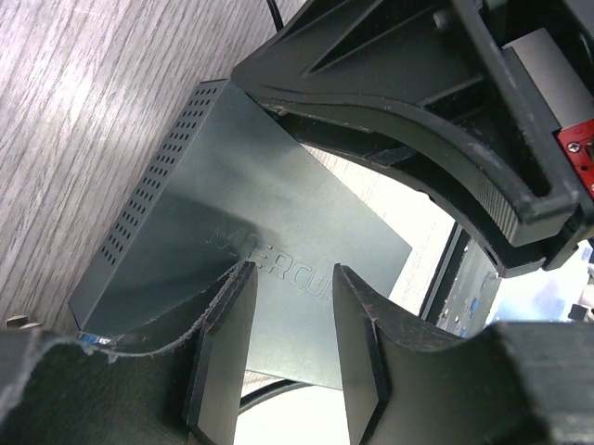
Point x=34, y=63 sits 4 inches from the camera.
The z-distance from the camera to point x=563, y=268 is 23 inches.
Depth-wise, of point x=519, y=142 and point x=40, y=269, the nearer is point x=519, y=142.
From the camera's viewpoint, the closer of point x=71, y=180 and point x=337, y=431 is point x=71, y=180.
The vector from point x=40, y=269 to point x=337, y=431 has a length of 9 inches.
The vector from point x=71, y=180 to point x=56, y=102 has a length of 1 inch.
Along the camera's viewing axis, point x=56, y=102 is 5 inches out.
